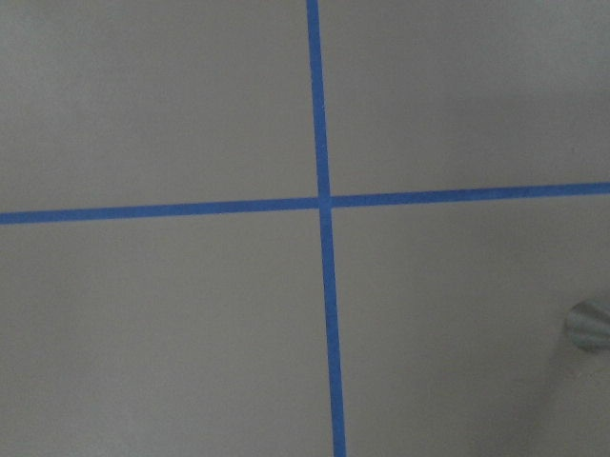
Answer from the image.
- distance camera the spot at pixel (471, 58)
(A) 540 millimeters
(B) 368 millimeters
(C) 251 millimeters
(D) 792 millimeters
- B
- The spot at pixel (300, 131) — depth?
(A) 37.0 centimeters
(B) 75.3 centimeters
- A
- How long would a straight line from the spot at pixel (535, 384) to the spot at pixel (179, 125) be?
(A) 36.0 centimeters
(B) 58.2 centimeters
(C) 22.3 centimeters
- A
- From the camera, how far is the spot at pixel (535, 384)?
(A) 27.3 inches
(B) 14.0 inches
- B
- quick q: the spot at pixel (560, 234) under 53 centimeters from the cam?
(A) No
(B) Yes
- B
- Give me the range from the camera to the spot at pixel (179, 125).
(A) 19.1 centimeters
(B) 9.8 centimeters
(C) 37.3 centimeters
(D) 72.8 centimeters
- C
